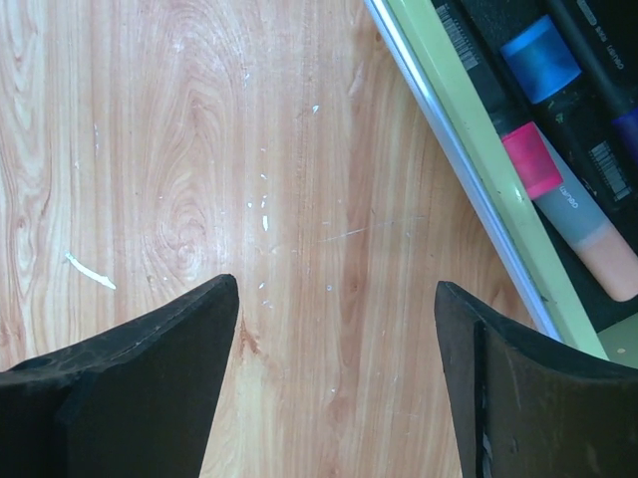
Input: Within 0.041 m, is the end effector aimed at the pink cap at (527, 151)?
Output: No
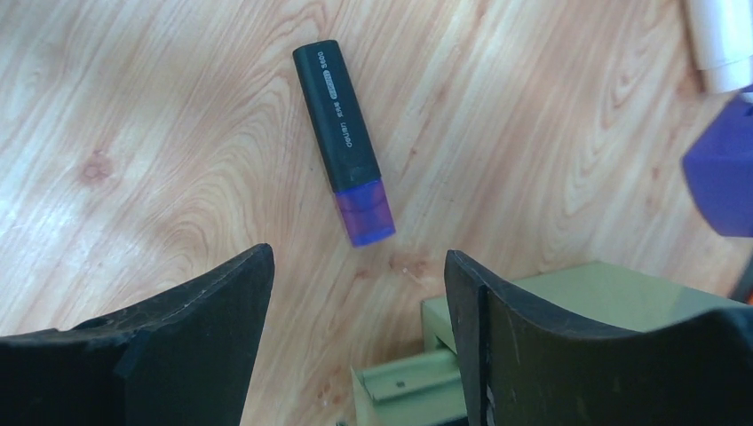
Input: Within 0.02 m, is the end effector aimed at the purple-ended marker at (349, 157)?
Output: Yes
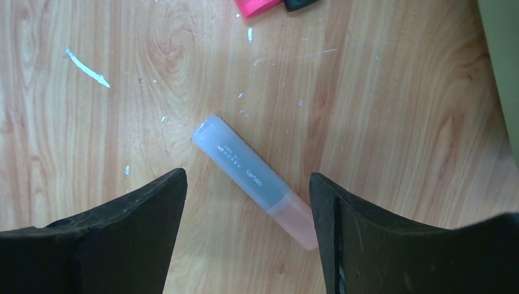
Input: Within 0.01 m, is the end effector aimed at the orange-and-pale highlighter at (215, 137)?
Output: No
